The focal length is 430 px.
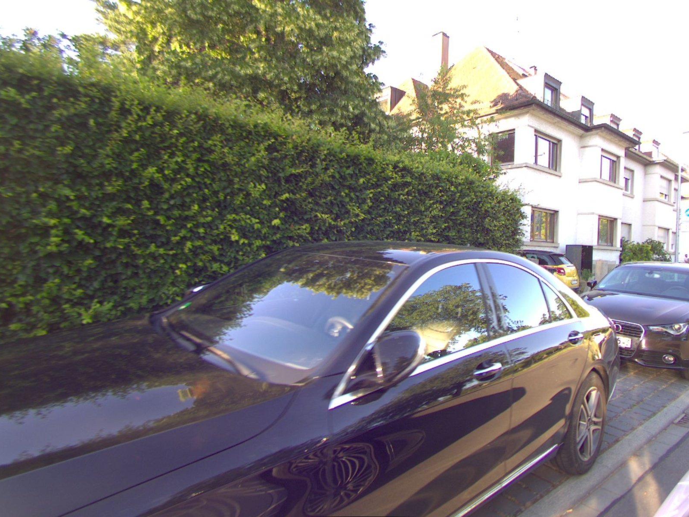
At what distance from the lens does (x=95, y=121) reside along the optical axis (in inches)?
179

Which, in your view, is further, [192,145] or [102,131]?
[192,145]

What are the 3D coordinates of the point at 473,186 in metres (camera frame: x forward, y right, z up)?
(8.77, 2.69, 1.44)

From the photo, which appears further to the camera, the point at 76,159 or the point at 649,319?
the point at 649,319

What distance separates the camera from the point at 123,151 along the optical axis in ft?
15.4

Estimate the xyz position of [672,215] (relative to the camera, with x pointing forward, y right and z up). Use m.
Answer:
(26.07, 20.74, 2.60)

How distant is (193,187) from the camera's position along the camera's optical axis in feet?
17.1

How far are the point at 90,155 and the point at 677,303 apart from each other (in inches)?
282

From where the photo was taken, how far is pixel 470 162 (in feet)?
34.7

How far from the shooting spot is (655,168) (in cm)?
2464

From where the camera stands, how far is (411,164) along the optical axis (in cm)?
758

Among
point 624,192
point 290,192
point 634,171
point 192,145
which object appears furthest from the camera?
point 634,171

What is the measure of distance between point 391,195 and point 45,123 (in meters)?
4.82

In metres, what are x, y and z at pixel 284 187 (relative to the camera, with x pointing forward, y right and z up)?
(5.99, -0.83, 0.95)

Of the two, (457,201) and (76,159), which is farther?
(457,201)

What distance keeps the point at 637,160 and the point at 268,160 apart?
2578 centimetres

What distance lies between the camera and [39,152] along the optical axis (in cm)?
426

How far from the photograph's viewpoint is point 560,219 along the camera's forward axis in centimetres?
1826

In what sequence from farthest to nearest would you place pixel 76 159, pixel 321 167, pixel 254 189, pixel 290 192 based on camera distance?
pixel 321 167 > pixel 290 192 > pixel 254 189 > pixel 76 159

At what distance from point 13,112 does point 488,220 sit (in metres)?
7.82

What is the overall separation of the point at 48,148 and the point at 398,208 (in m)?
4.97

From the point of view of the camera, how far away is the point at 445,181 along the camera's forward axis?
8222mm

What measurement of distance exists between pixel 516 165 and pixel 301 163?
13117mm
